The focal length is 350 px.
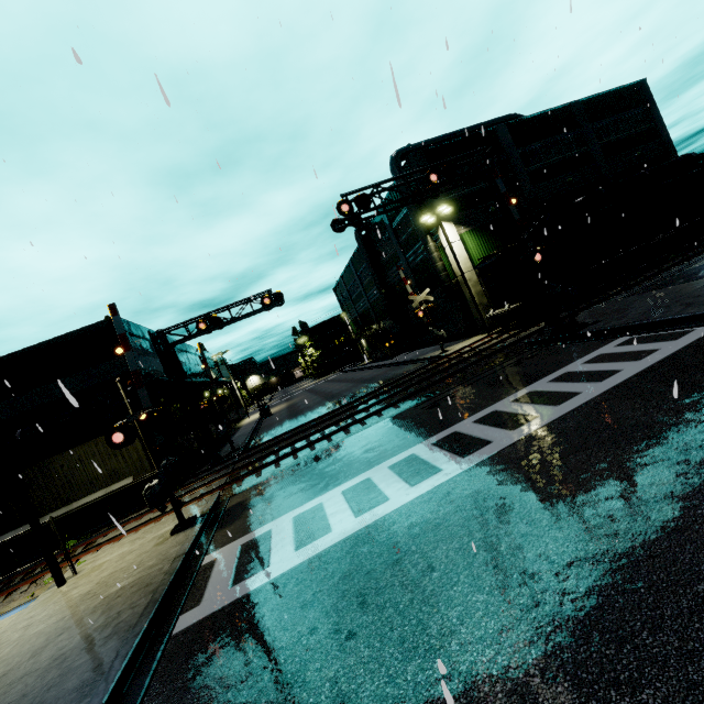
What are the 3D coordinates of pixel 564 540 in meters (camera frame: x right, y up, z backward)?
(2.73, -2.42, -4.52)

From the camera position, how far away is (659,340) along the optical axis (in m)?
10.2

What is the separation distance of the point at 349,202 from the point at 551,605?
13.4 meters

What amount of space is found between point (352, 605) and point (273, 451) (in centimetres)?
1239

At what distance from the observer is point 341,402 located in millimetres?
26734

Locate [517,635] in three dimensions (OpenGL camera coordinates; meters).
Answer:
(1.69, -2.89, -3.59)

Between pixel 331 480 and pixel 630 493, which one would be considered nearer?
pixel 630 493

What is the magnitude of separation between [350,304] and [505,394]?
50.0 metres

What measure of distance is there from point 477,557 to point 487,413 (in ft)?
20.0

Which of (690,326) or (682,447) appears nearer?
(682,447)

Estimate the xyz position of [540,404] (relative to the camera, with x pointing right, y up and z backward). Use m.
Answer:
(5.00, -1.39, -9.34)

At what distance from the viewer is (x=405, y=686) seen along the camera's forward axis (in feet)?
11.7

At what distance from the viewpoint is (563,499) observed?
5.28 meters

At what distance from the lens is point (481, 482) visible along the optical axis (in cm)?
678

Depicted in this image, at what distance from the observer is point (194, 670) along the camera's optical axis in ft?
16.8

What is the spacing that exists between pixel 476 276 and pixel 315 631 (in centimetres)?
2630

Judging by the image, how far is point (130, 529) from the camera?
1348 centimetres

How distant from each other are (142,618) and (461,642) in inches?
242

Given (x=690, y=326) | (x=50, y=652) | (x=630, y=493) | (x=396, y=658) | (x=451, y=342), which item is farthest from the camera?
(x=451, y=342)

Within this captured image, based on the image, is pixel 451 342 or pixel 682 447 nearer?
pixel 682 447

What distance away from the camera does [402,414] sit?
14820 mm

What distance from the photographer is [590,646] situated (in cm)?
320

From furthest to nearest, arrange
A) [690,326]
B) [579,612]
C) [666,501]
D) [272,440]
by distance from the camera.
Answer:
1. [272,440]
2. [690,326]
3. [666,501]
4. [579,612]
